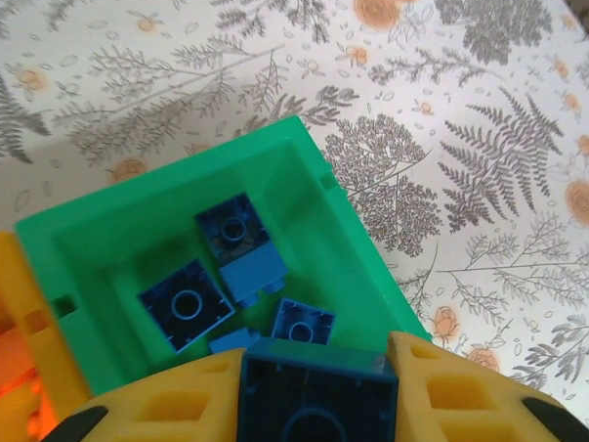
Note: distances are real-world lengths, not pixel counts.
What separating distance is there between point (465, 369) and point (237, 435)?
1.79 inches

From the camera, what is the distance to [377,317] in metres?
0.172

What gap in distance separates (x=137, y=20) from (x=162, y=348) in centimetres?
21.0

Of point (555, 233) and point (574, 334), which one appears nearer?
point (574, 334)

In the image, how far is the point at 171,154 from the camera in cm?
23.6

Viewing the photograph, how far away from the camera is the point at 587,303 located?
28.4 centimetres

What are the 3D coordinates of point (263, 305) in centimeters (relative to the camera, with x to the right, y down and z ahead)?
(-1.8, 4.9, 22.1)

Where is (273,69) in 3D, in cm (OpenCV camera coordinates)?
(-1.5, -10.7, 26.9)

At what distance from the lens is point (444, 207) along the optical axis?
0.900 ft

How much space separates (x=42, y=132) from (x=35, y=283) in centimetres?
12.7

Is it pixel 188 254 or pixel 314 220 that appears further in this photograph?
pixel 188 254

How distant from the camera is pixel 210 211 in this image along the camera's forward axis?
20.6 centimetres

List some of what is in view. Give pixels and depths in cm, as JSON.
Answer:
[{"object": "green bin", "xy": [354, 235], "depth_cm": 16.6}, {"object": "blue brick", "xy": [315, 411], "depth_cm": 7.1}]

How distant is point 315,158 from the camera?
0.171 m

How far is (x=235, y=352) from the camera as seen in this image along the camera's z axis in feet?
0.278

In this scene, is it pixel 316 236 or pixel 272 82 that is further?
pixel 272 82

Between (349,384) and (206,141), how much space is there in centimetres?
20.1

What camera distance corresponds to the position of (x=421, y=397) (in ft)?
0.209
